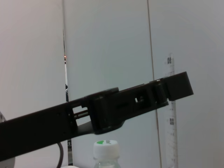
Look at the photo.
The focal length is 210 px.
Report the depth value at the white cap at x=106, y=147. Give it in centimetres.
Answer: 25.3 cm
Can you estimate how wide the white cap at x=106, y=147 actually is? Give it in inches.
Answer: 1.2 in
